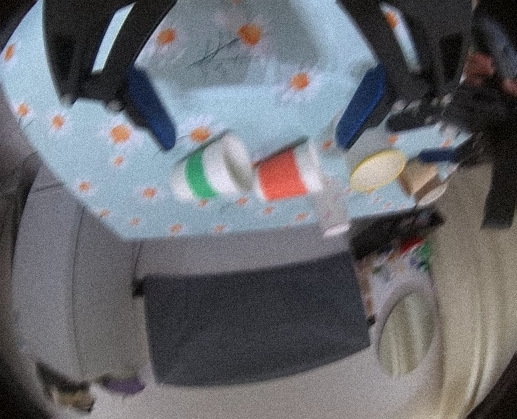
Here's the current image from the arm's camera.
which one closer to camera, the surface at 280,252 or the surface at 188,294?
The surface at 188,294

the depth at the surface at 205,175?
8.2 inches

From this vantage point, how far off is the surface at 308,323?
32.7 inches

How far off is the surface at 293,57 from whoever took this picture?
6.0 inches

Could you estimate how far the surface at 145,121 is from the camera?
3.0 inches

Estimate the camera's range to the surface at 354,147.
7.3 inches

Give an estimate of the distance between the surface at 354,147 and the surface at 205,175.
6.4 inches

